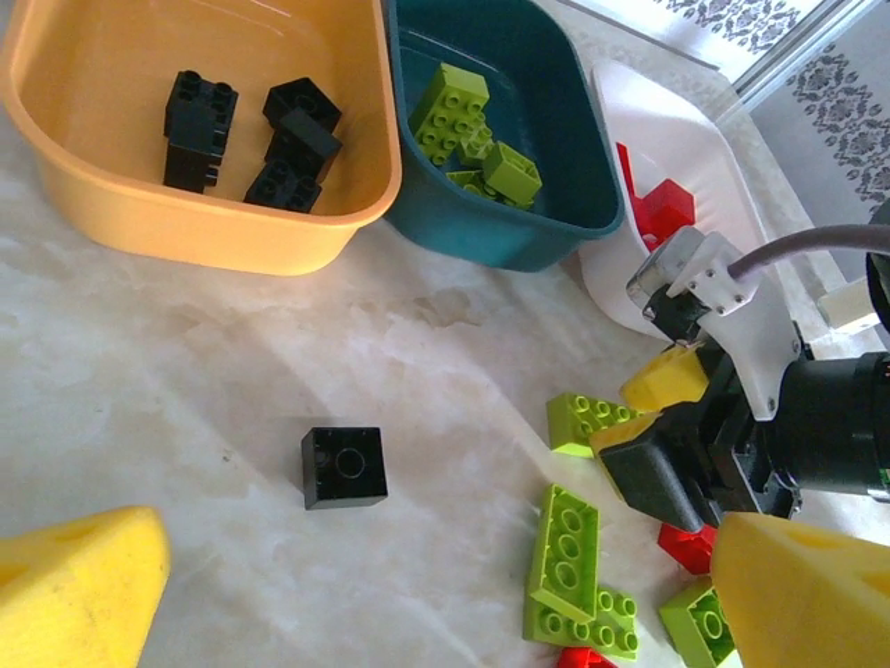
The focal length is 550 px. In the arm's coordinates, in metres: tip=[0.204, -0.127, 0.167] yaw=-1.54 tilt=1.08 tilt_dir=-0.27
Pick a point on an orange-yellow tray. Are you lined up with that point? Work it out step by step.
Orange-yellow tray: pixel (91, 66)
Spot straight below the gripper: (244, 612)
Gap right in the picture ≈ -0.129 m
Gap up in the picture ≈ 0.253 m
Picture right, in the arm's axes = (cos(yaw), sin(yaw)) = (cos(-1.54), sin(-1.54)) = (0.031, -1.000)
Picture up, in the arm's axes = (-sin(yaw), cos(yaw)) = (1.000, 0.031)
Move = gap right × picture right + gap up × picture up = -0.129 × (0.031, -1.000) + 0.253 × (1.000, 0.031) = (0.249, 0.137) m
Goal = tip + move = (0.204, -0.127) + (0.249, 0.137) = (0.453, 0.010) m
Distance to move = √(0.249² + 0.137²) = 0.284 m
Lined up (within 0.02 m)? 0.284 ≥ 0.02, so no
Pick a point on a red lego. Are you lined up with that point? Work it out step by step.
Red lego: pixel (690, 549)
Spot straight below the gripper: (244, 612)
Gap right in the picture ≈ 0.244 m
Gap up in the picture ≈ 0.042 m
Picture right, in the arm's axes = (cos(yaw), sin(yaw)) = (cos(-1.54), sin(-1.54)) = (0.031, -1.000)
Picture up, in the arm's axes = (-sin(yaw), cos(yaw)) = (1.000, 0.031)
Move = gap right × picture right + gap up × picture up = 0.244 × (0.031, -1.000) + 0.042 × (1.000, 0.031) = (0.050, -0.243) m
Goal = tip + move = (0.204, -0.127) + (0.050, -0.243) = (0.254, -0.370) m
Distance to move = √(0.050² + (-0.243)²) = 0.248 m
Lined up (within 0.02 m)? 0.248 ≥ 0.02, so no
